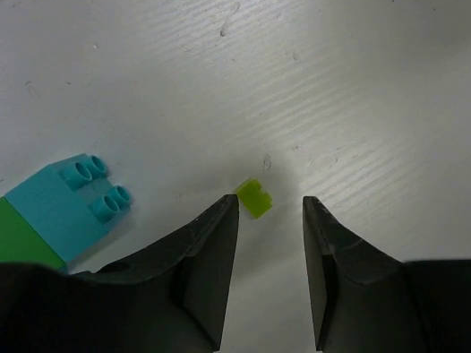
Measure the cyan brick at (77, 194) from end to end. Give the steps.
Physical size ≈ 3.8 cm
Edge pixels: (35, 230), (107, 171)
Apparent size = √((107 - 35)² + (230 - 171)²) = 93 px
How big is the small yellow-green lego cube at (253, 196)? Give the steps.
Physical size ≈ 1.7 cm
Edge pixels: (242, 183), (266, 211)
Apparent size = √((266 - 242)² + (211 - 183)²) = 37 px
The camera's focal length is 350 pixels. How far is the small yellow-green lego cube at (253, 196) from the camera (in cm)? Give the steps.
Distance = focal length × physical size / apparent size = 350 × 1.7 / 37 = 16.1 cm
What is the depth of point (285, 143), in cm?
16.4
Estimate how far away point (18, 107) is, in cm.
14.3
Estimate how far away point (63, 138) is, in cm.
14.8
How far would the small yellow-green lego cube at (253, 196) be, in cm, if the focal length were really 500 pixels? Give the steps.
Distance = focal length × physical size / apparent size = 500 × 1.7 / 37 = 23.0 cm
